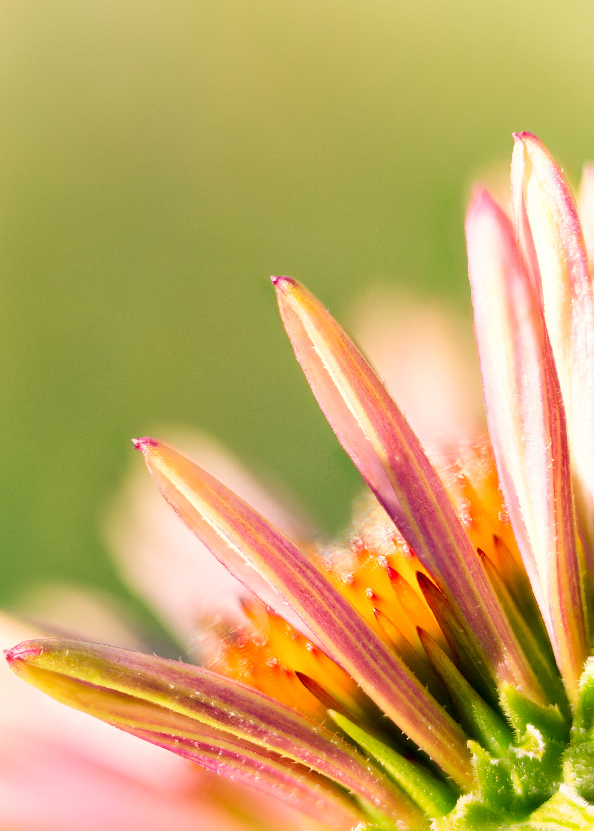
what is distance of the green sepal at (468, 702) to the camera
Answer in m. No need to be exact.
0.04m
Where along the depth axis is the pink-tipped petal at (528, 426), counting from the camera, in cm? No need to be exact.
4cm
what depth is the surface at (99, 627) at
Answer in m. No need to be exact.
0.05m
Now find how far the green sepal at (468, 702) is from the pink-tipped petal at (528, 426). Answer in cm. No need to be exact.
1cm
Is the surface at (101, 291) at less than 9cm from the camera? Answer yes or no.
yes
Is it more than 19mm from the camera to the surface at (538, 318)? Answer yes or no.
yes
